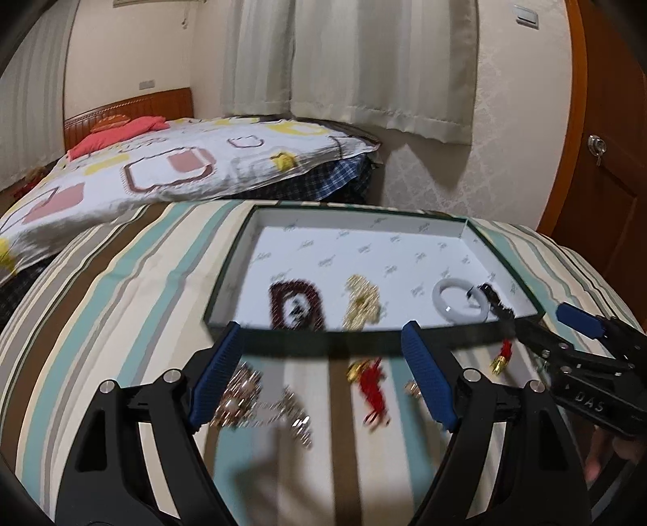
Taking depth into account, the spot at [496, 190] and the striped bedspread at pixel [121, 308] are 102.6 centimetres apart.
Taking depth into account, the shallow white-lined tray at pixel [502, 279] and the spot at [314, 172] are 69.1 centimetres apart.
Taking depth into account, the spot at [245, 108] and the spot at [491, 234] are 142.4 centimetres apart.
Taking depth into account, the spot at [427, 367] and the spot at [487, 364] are 16.0 centimetres apart.
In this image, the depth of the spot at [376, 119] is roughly 83.7 centimetres.
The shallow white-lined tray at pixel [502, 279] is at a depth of 26.6 centimetres.
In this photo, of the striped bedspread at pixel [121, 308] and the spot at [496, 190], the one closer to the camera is the striped bedspread at pixel [121, 308].
